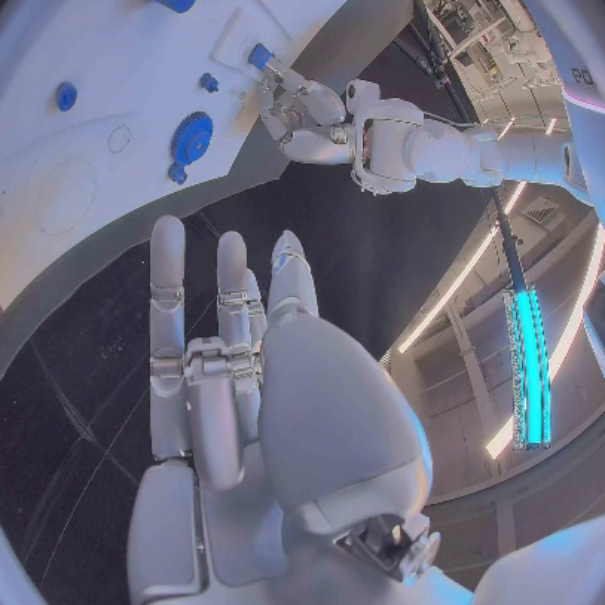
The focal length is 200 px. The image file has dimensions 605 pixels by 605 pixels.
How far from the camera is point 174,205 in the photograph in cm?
28.7

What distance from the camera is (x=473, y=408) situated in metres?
1.962

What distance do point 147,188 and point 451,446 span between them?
3.326 meters

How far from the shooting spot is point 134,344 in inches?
22.27

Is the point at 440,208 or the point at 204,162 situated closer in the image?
the point at 204,162

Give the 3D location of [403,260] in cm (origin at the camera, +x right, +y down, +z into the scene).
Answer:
(65.1, -22.0, 118.8)

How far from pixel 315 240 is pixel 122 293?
3.175 ft

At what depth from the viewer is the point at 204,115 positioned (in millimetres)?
185

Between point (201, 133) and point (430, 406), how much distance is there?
3.271 metres

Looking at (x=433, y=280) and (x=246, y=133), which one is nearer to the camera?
(x=246, y=133)

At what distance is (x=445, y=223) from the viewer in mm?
1094

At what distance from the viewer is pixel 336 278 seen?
1.223m

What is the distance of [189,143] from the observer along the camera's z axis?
18.9cm

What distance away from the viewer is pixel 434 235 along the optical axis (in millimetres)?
1124

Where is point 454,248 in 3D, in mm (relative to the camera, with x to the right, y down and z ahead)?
(1058, -313, 1150)

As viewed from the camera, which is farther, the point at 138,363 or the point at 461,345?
the point at 461,345

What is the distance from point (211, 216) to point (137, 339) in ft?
1.841

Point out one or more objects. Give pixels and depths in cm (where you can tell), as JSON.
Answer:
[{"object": "gear", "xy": [191, 137], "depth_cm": 18.6}, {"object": "board", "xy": [100, 125]}]
